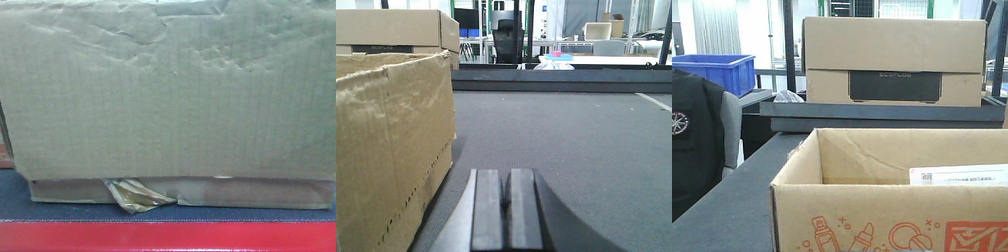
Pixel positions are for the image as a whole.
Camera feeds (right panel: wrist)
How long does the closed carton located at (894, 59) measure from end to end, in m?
0.460 m

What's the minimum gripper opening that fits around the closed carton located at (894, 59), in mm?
209 mm

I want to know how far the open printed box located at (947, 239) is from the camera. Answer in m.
0.226 m

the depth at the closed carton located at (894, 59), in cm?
97.6 cm

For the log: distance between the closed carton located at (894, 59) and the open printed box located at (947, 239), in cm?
81.6 cm

